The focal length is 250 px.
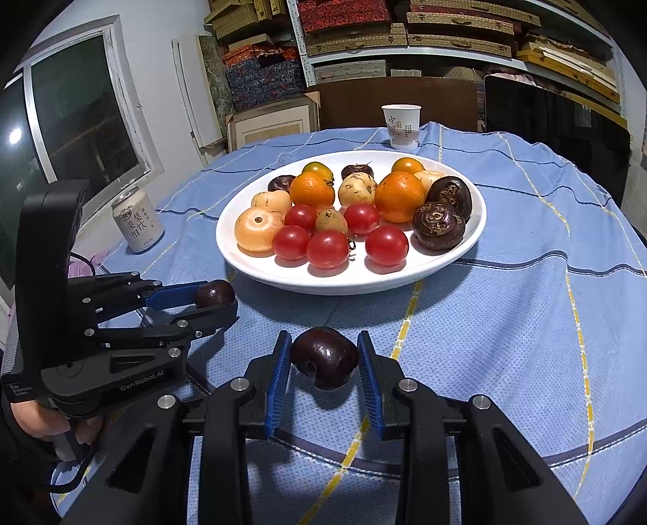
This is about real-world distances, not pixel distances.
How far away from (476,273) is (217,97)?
1786mm

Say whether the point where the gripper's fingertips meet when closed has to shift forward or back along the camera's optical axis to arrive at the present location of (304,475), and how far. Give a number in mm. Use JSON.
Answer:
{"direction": "back", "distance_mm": 32}

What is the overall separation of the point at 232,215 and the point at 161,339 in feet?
0.529

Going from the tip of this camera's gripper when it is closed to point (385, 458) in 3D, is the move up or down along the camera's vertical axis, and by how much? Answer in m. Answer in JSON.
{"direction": "down", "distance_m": 0.055}

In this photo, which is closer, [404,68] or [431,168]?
[431,168]

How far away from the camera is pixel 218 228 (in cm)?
21.2

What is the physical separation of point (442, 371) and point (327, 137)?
559 mm

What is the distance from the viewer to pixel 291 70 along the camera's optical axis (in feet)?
3.594

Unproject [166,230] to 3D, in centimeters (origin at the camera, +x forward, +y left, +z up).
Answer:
(33.8, 25.5, 7.2)

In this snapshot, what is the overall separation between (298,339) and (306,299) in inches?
2.59

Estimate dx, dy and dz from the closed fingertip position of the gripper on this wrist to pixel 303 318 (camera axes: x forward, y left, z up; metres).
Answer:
(0.044, 0.016, 0.006)

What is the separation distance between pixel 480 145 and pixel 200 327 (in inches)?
22.15

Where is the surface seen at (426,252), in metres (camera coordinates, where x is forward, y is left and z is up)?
(0.182, -0.079, 0.018)

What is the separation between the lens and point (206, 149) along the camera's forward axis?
1.318 meters

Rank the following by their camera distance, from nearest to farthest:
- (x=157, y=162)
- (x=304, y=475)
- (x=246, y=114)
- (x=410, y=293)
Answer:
1. (x=304, y=475)
2. (x=410, y=293)
3. (x=157, y=162)
4. (x=246, y=114)

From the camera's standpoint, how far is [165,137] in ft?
3.425

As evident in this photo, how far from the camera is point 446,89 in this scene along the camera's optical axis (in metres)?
0.845

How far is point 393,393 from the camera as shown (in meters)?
0.076

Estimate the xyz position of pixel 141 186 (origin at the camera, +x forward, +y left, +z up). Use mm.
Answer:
(1023, 999, 484)

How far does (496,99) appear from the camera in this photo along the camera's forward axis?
0.705 metres

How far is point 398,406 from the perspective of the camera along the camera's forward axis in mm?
70

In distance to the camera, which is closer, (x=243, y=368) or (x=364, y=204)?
(x=243, y=368)

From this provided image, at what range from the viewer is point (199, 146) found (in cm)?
126.6

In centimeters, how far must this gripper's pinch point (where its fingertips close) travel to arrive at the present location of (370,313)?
4.9

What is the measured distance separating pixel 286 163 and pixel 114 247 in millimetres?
372

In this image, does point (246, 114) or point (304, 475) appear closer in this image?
point (304, 475)

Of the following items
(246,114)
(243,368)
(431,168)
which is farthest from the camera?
(246,114)
